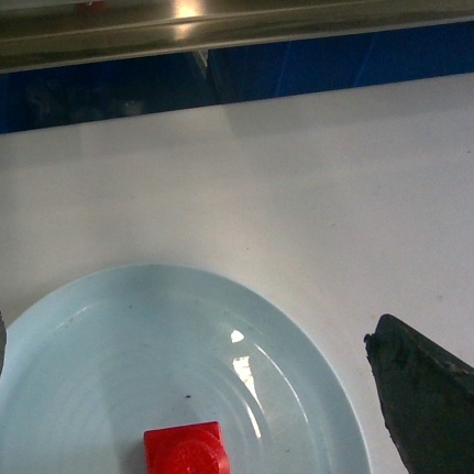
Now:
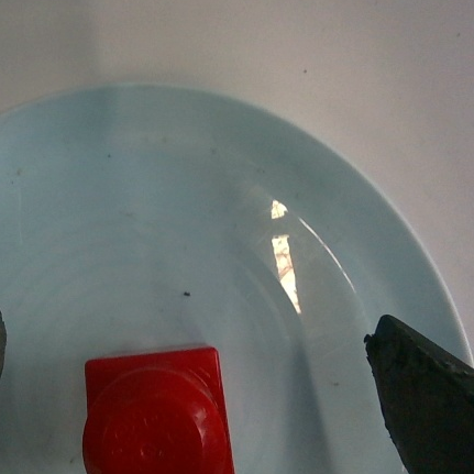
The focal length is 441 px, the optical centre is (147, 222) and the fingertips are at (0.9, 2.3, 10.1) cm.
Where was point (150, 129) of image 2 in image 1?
[156, 289]
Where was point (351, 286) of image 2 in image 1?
[290, 386]
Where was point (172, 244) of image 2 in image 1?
[175, 363]
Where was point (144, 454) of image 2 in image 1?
[189, 470]
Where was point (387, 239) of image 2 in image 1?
[307, 354]
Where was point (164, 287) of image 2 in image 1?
[173, 392]
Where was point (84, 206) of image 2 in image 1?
[116, 340]
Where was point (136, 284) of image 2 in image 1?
[155, 391]
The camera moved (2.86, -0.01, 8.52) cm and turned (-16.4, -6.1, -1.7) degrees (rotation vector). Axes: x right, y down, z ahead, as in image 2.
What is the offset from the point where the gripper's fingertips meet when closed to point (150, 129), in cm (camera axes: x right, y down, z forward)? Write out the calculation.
Match in image 1: (156, 289)
Lens distortion: small
Without the rotation = (156, 289) rotated by (16.4, 6.1, 1.7) degrees = (203, 163)
Parallax in x = 203 − 150 = 53 px
Pixels from centre = 203 − 147 = 56 px
Depth = (focal length × move right − pixels from centre × move ahead) / parallax = (441 × 2.86 − 56 × 8.52) / 53 = (1261.26 − 477.12) / 53 = 784.14 / 53 = 14.8 cm
Right of the camera = (x − centre x) × depth / focal length = (150 − 147) × 14.8 / 441 = 0.1 cm
Down from the camera = (y − centre y) × depth / focal length = (129 − 222) × 14.8 / 441 = -3.1 cm
From the fingertips = (right, down, depth) − fingertips = (0.1, -3.1, 14.8) − (0.9, 2.3, 10.1) = (-0.8, -5.4, 4.7) cm
Would the fingertips close on that exact spot? no
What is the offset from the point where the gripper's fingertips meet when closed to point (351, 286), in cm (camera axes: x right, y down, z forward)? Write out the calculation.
Match in image 1: (290, 386)
Lens distortion: small
Without the rotation = (290, 386) rotated by (16.4, 6.1, 1.7) degrees = (330, 261)
Parallax in y = 261 − 286 = -25 px
Pixels from centre = 261 − 222 = 39 px
Depth = (focal length × move down − pixels from centre × move ahead) / parallax = (441 × (-0.01) − 39 × 8.52) / (-25) = (-4.41 − 332.28) / (-25) = -336.69 / (-25) = 13.5 cm
Right of the camera = (x − centre x) × depth / focal length = (351 − 147) × 13.5 / 441 = 6.2 cm
Down from the camera = (y − centre y) × depth / focal length = (286 − 222) × 13.5 / 441 = 2.0 cm
From the fingertips = (right, down, depth) − fingertips = (6.2, 2.0, 13.5) − (0.9, 2.3, 10.1) = (5.3, -0.3, 3.4) cm
Would the fingertips close on that exact spot? no
